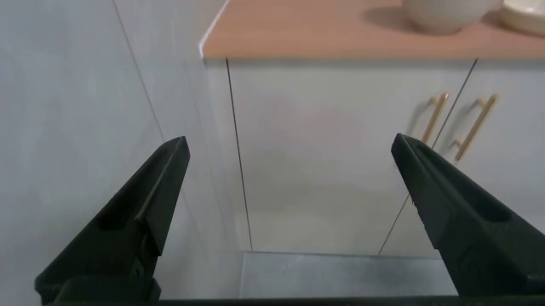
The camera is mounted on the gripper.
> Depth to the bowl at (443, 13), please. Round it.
39 centimeters
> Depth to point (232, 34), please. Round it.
42 centimeters
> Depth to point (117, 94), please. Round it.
23 centimeters
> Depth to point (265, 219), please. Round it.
75 centimeters
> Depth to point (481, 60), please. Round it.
42 centimeters
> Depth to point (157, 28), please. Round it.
29 centimeters
